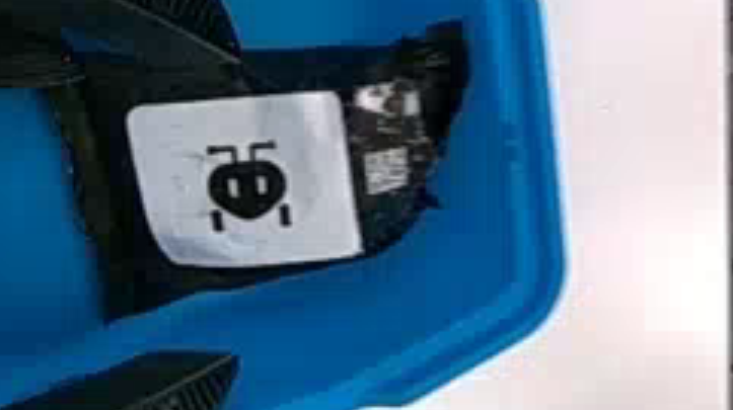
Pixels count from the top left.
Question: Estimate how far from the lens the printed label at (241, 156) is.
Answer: 197 millimeters

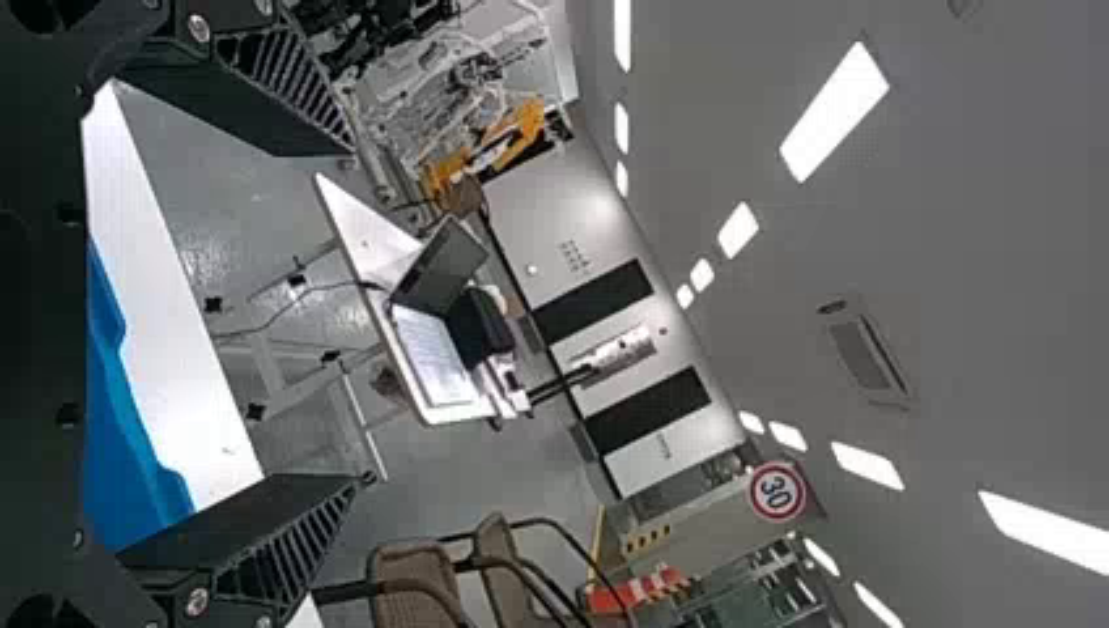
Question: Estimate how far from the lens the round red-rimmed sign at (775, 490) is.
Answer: 4616 millimeters

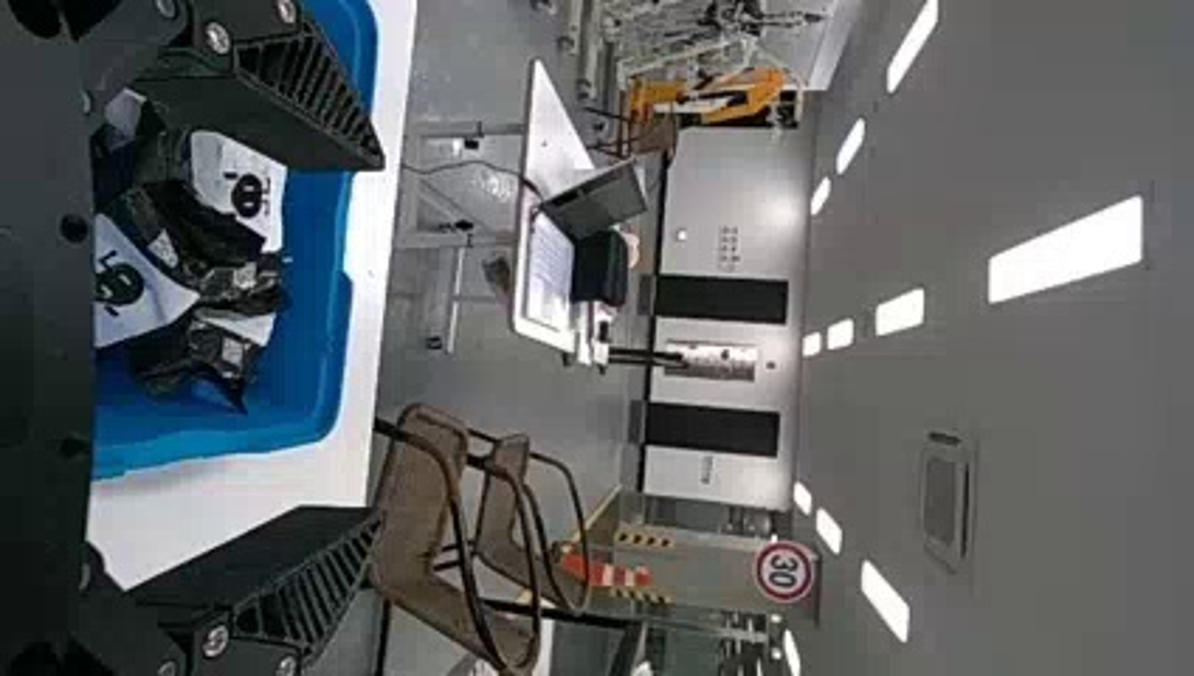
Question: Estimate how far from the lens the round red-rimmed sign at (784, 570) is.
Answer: 4728 millimeters

